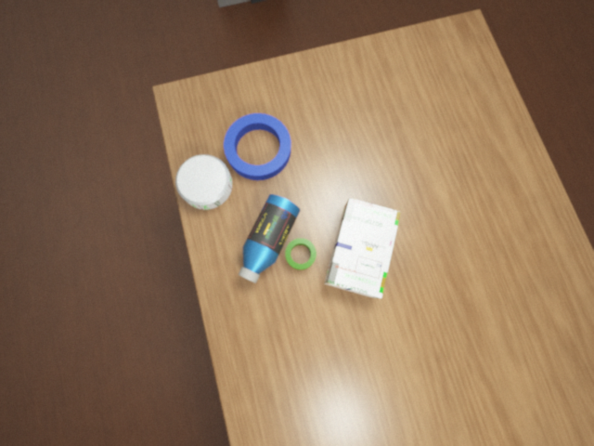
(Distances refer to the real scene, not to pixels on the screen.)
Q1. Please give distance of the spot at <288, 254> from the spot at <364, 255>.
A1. 11.6cm

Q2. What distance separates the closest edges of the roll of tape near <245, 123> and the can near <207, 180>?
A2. 0.9cm

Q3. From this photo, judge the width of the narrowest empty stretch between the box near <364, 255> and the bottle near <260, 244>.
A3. 6.7cm

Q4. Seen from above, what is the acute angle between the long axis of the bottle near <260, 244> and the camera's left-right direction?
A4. 65 degrees

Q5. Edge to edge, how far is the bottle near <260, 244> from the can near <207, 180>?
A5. 6.4cm

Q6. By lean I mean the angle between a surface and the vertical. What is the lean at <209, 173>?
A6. 90 degrees

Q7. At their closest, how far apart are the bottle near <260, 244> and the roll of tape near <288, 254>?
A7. 0.6cm

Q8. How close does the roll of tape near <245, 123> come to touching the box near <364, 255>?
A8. 12.0cm

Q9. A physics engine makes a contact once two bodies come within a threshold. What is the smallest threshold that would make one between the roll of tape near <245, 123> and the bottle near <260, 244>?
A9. 3.8cm

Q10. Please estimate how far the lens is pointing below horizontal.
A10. 78 degrees

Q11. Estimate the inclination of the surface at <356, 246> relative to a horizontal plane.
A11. 0 degrees

